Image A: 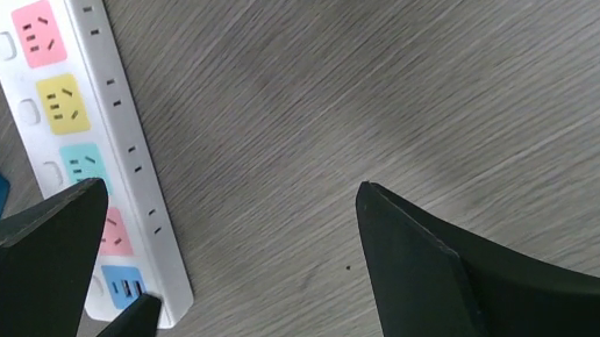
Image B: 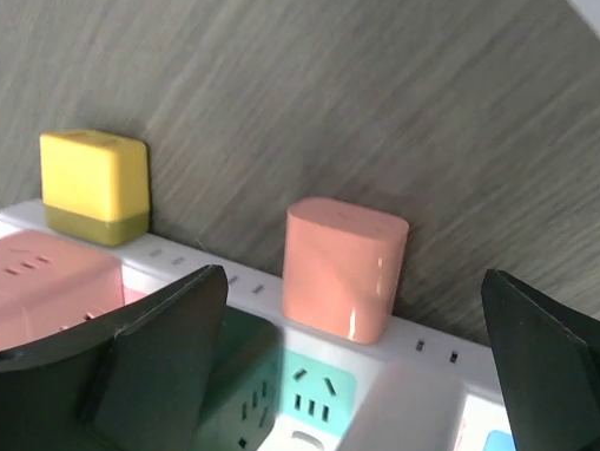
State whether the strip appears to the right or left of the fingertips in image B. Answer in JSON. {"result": "right"}
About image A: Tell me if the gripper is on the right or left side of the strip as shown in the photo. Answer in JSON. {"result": "right"}
